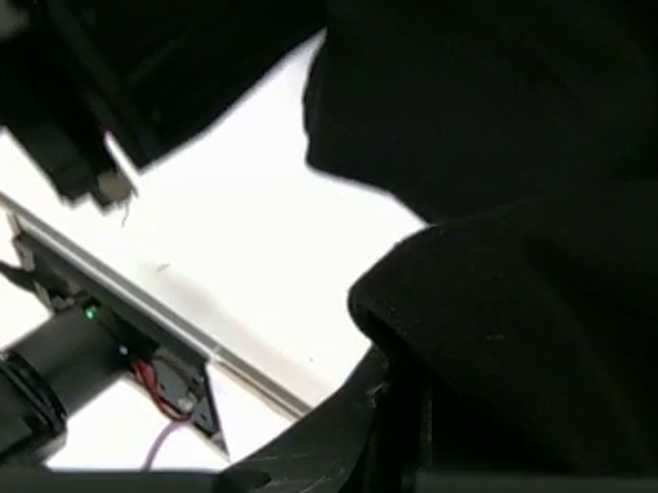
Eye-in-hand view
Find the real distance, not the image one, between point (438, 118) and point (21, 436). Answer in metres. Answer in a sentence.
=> The 3D distance between point (438, 118) and point (21, 436) comes to 0.356 m.
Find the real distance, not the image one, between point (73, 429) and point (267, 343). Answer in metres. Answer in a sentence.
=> The 3D distance between point (73, 429) and point (267, 343) comes to 0.504 m.
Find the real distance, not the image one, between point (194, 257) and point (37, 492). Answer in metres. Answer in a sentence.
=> The 3D distance between point (194, 257) and point (37, 492) comes to 0.389 m.
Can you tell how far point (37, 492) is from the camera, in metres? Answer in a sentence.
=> Point (37, 492) is at a depth of 0.036 m.
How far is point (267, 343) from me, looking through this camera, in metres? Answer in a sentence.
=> Measured from the camera, point (267, 343) is 0.420 m away.
